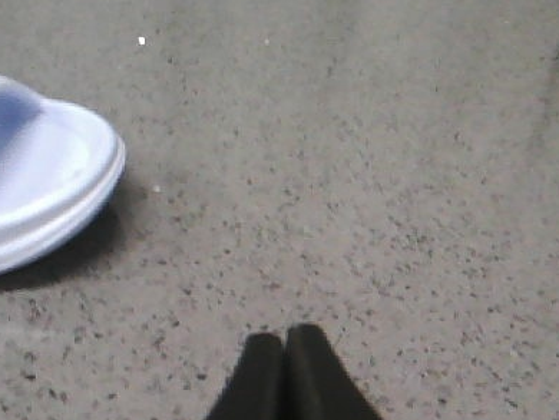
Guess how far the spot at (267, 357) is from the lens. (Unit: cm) 10.2
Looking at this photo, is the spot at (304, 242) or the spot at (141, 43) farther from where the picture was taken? spot at (141, 43)
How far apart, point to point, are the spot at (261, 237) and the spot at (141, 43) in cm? 20.0
